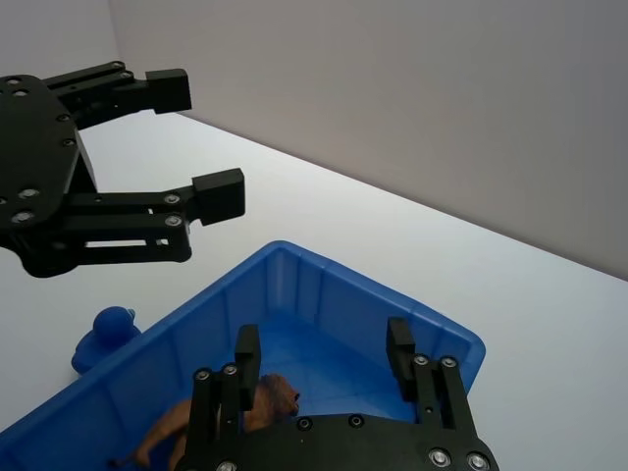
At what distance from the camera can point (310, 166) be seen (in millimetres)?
600

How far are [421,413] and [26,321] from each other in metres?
0.360

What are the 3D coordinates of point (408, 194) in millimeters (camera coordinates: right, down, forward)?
(137, -58, 547)

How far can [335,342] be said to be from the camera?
1.074 ft

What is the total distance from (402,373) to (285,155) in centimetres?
51.5

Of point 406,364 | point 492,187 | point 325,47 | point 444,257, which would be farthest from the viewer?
point 325,47

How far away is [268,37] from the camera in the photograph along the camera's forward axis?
0.559m

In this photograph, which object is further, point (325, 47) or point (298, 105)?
point (298, 105)

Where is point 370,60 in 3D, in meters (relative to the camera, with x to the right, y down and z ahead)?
(0.075, -0.224, 0.490)

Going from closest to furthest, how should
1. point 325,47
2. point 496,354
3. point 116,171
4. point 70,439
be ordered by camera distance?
point 70,439 < point 496,354 < point 325,47 < point 116,171

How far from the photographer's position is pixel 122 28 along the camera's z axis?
0.742m

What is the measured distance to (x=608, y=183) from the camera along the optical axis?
403 millimetres

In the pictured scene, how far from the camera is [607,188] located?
40.7 centimetres

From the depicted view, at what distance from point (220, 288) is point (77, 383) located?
101 mm

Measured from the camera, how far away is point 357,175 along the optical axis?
581mm

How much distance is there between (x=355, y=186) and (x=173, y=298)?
0.983 feet

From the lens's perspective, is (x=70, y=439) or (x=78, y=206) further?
(x=70, y=439)

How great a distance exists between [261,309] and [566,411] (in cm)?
25.4

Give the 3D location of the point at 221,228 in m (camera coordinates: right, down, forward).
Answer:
(-0.107, -0.009, 0.459)

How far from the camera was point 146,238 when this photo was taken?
0.128m

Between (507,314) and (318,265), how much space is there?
20.6 cm

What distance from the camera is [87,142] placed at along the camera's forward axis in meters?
0.626

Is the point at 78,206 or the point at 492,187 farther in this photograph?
the point at 492,187
